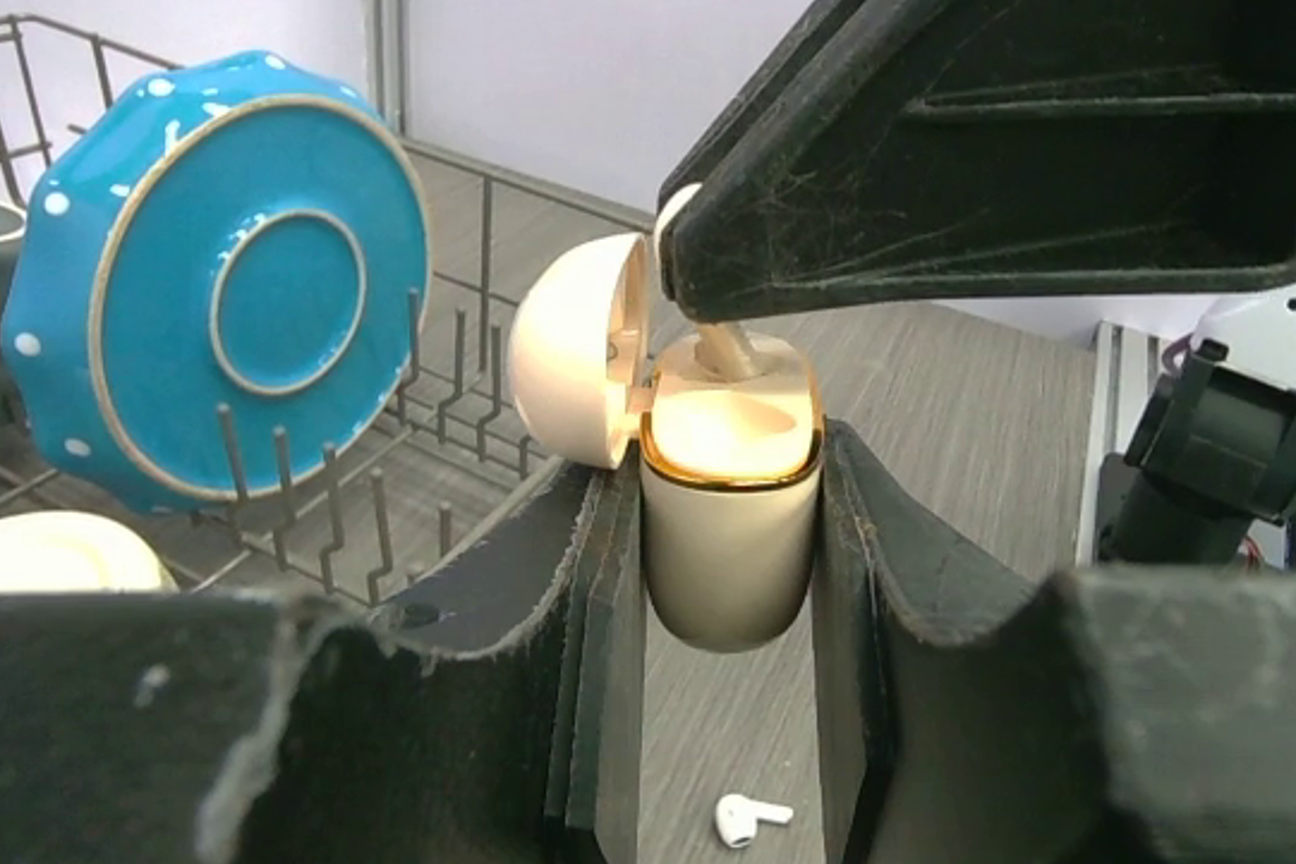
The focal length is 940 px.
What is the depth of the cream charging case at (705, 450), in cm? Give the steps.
True size ~ 5.1 cm
Opposite edges: (565, 253), (807, 592)
Apparent size = sqrt((807 - 565)**2 + (592 - 253)**2) = 417 px
Distance from the camera = focal length * true size / apparent size = 940 * 5.1 / 417 = 11.5 cm
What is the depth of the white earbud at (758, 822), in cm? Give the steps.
True size ~ 3.0 cm
Opposite edges: (715, 822), (789, 822)
Apparent size = 789 - 715 = 74 px
Distance from the camera = focal length * true size / apparent size = 940 * 3.0 / 74 = 38.1 cm
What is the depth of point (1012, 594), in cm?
7.8
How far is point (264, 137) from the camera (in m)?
0.360
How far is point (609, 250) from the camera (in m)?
0.116
